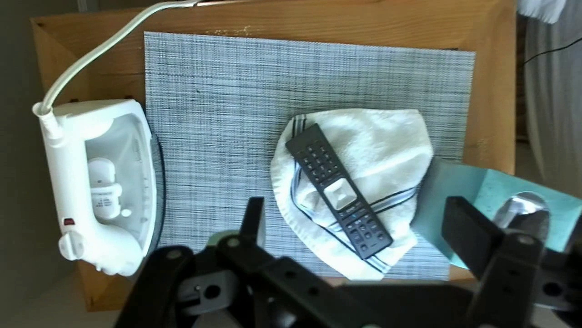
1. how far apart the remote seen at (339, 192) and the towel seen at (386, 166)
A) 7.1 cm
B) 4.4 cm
A
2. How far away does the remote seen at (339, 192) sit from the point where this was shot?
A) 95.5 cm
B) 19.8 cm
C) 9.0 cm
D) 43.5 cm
D
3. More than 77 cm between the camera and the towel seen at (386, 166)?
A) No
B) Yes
A
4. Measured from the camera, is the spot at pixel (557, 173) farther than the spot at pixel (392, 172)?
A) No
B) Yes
B
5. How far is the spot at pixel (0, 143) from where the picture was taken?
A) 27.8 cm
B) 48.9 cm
B
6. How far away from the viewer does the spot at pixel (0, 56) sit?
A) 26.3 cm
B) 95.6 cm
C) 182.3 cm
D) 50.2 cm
D
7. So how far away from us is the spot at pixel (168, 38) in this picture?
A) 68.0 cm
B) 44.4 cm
B
